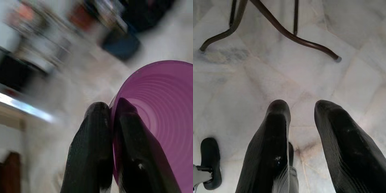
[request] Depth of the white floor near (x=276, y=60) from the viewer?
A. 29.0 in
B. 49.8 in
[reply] A
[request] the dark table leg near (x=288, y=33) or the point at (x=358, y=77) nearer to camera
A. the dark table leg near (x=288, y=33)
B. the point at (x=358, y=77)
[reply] A
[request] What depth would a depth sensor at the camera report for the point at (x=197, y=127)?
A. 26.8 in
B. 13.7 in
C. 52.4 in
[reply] A
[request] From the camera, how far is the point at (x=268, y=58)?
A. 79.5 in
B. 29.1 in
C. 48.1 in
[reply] B
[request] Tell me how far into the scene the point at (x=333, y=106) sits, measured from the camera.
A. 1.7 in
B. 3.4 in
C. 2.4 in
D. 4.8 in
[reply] B
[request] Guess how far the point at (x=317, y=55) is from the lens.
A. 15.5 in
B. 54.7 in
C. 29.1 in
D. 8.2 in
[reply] C
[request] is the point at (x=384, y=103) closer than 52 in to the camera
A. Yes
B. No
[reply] A
